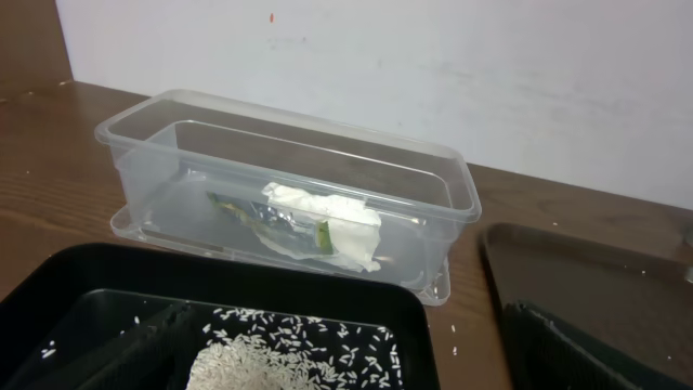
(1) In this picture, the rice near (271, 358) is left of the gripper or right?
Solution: left
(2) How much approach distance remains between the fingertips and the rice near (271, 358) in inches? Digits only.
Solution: 4.0
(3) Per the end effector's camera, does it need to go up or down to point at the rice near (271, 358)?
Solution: down
